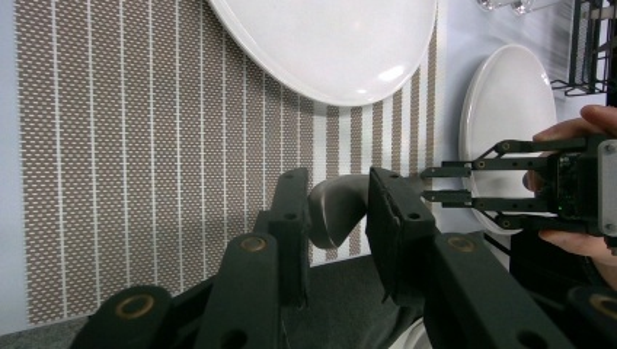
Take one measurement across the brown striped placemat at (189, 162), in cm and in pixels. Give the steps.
Actual span ≈ 29.0 cm
Edges: (22, 162), (434, 162)
Span in pixels = 434 − 22 = 412 px
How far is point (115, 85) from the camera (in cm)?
15.4
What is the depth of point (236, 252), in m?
0.067
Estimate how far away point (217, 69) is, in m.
0.182
